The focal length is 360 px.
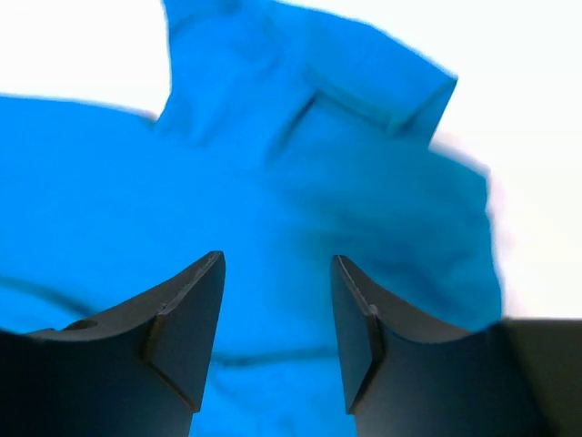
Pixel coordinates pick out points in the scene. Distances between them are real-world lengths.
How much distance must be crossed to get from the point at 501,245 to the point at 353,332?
12.4cm

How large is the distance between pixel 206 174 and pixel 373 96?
0.376ft

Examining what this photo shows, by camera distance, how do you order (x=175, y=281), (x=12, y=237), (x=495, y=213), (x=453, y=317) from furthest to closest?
(x=12, y=237) → (x=453, y=317) → (x=495, y=213) → (x=175, y=281)

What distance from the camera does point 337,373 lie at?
25.8 centimetres

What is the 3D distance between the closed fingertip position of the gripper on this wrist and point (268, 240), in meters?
0.086

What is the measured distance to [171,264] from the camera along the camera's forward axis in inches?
10.74

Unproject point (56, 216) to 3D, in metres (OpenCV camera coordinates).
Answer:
(-0.199, -0.007, 0.299)

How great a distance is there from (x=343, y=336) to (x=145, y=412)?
0.071m

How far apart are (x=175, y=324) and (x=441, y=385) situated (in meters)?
0.068

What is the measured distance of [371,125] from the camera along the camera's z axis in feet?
0.613

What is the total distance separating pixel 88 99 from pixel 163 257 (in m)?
0.123

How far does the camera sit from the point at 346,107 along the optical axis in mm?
187

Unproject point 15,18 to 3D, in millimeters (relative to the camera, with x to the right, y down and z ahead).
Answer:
(-188, -140, 241)

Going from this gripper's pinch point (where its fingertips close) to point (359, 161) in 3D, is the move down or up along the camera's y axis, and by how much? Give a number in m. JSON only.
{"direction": "up", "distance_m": 0.051}

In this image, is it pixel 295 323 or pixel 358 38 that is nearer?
pixel 358 38

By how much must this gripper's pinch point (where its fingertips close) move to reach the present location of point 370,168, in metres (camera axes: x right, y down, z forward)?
(0.050, -0.047, 0.046)

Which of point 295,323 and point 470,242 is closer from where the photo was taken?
point 470,242

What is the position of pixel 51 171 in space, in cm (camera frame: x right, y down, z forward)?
(-19.1, -4.2, 28.1)

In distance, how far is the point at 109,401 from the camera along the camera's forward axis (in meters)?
0.064

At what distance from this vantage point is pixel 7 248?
0.339m

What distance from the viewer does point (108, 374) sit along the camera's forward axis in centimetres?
6.1

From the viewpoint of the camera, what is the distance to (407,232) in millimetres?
201

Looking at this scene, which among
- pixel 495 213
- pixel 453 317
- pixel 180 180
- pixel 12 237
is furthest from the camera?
pixel 12 237

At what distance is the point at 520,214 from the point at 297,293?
5.46 inches

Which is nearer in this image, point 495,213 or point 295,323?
point 495,213

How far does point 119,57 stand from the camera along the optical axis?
0.225 metres

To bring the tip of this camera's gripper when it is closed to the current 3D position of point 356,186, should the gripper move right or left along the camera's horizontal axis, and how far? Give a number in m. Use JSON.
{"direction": "right", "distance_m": 0.043}
